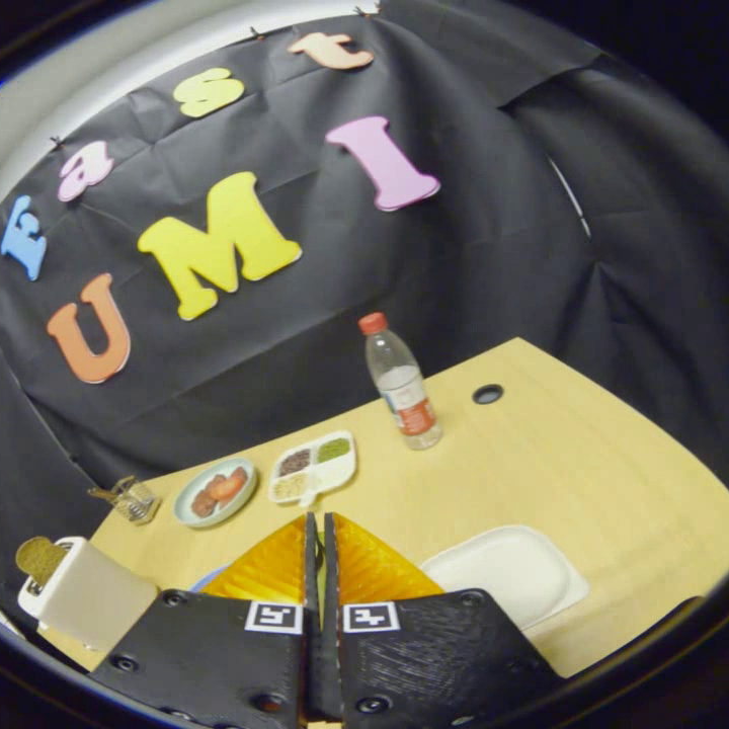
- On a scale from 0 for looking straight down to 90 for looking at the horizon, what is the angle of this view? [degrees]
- 70°
